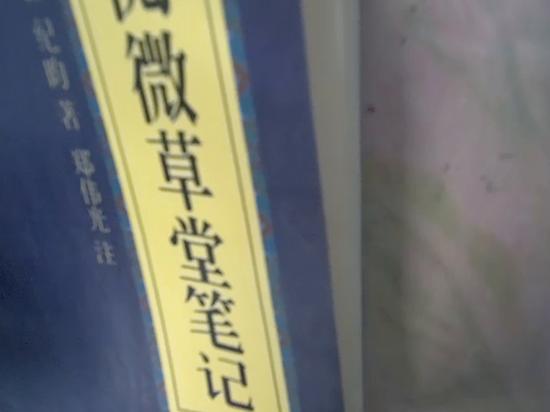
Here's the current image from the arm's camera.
camera range to the spot at (93, 23): 0.070m
the spot at (364, 114) depth: 0.072m
depth to the spot at (22, 118): 0.081m
the spot at (326, 348) camera depth: 0.073m
the spot at (124, 132) depth from viewpoint: 0.074m
viewer distance to the spot at (207, 299): 0.078m
distance camera to the spot at (524, 22): 0.062m
